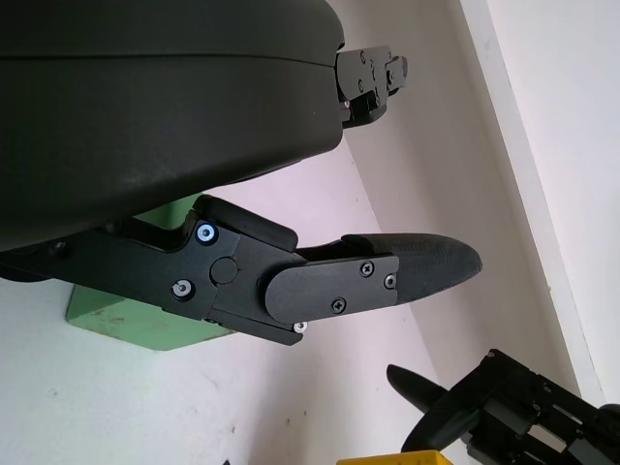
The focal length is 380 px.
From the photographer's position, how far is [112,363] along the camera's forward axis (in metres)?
0.134

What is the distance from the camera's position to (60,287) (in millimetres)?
126

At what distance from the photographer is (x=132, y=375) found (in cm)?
13.9

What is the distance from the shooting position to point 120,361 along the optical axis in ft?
0.449

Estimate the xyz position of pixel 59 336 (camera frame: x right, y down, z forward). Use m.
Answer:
(-0.081, 0.034, 0.121)

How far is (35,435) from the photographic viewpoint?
10.9 centimetres

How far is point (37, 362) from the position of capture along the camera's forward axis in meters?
0.114

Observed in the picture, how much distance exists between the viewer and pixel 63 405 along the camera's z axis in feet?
0.385

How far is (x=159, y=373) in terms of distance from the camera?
5.87 inches

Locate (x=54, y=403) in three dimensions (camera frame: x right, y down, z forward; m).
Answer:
(-0.078, 0.053, 0.116)

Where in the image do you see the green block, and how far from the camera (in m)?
(127, 325), 0.127 m
